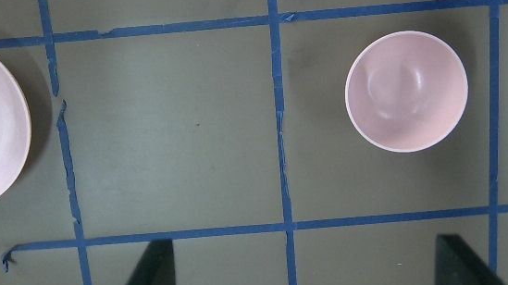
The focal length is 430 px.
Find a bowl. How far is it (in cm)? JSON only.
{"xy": [407, 81], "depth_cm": 46.6}
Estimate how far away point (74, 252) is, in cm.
50.4
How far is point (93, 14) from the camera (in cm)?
45.8
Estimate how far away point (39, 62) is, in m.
0.466
